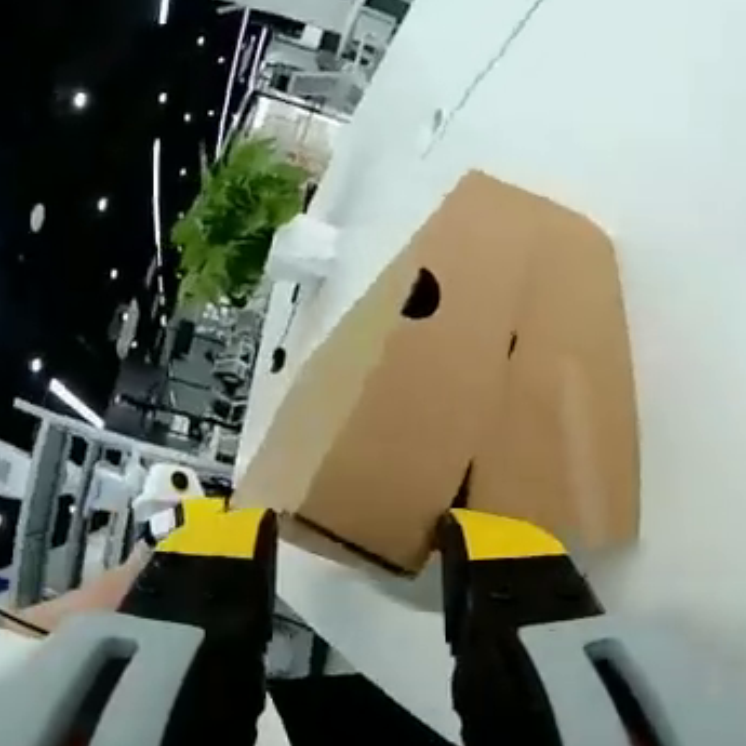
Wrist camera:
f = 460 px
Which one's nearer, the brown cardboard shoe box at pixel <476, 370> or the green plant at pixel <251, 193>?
the brown cardboard shoe box
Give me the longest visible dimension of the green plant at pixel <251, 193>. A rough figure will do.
0.36 m
